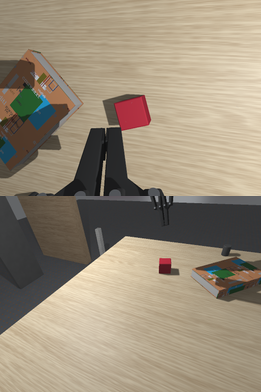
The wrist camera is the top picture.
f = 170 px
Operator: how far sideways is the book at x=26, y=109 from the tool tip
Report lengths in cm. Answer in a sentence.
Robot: The left-right offset of the book at x=26, y=109 with respect to the end effector is 14.6 cm to the left.
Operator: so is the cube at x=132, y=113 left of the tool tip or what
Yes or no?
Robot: no
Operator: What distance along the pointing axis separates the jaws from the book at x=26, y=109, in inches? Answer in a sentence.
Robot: The remaining forward travel before the fingers are even with the book at x=26, y=109 is 6.6 in.
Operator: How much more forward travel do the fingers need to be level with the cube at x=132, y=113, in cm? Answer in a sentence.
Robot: The along-axis distance from the fingertips to the cube at x=132, y=113 works out to 10.8 cm.
